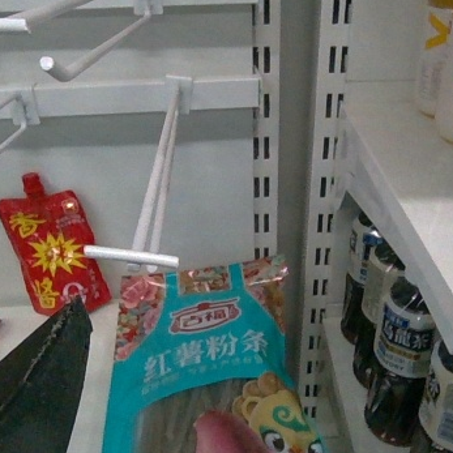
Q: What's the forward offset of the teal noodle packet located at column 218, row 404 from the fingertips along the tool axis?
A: Around 22.4 cm to go.
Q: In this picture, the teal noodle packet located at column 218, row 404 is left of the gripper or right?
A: Going by the photo, left.
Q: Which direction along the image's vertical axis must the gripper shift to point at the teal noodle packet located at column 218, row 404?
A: Down.
